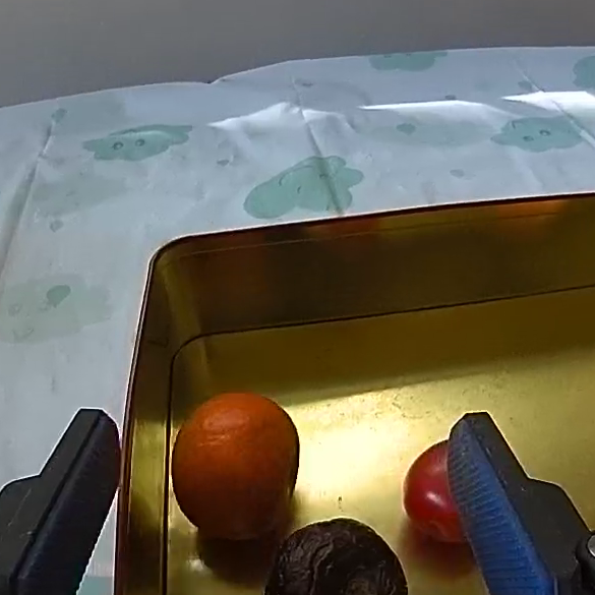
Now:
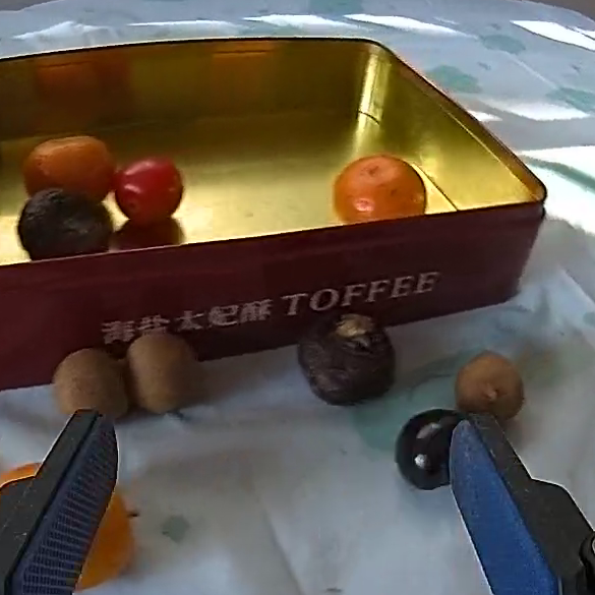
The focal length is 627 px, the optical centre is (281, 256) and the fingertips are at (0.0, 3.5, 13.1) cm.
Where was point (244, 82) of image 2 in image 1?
[545, 252]
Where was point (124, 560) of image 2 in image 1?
out of view
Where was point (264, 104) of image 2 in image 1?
[573, 277]
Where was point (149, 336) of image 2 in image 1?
out of view
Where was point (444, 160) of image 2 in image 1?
out of view
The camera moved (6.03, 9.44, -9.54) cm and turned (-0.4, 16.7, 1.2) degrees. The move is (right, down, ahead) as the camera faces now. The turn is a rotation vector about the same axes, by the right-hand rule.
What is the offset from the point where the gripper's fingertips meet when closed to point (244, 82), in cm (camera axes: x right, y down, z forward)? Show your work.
In image 1: (545, 252)
Lens distortion: significant, but it mostly cancels in the depth
Without the rotation = (545, 252) rotated by (0.4, -16.7, -1.2) degrees = (348, 245)
Shift in y = 245 - 82 = 163 px
Pixels from centre = 245 - 256 = -11 px
Depth = (focal length × move down - pixels from centre × move ahead) / shift = (627 × 9.44 - (-11) × (-9.54)) / 163 = (5918.88 - 104.94) / 163 = 5813.94 / 163 = 35.7 cm
Right of the camera ≈ -2.1 cm
Down from the camera ≈ -10.2 cm
From the fingertips = (right, down, depth) - fingertips = (-2.1, -10.2, 35.7) - (0.0, 3.5, 13.1) = (-2.1, -13.7, 22.6) cm
Between the fingers? no
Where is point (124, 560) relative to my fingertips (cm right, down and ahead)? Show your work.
In image 1: out of view, so can't triangulate
Estimated depth ≈ 14.2 cm
Right of the camera ≈ -4.0 cm
Down from the camera ≈ 7.7 cm
From the fingertips = (right, down, depth) - fingertips = (-4.0, 7.7, 14.2) - (0.0, 3.5, 13.1) = (-4.0, 4.2, 1.1) cm
Between the fingers? no
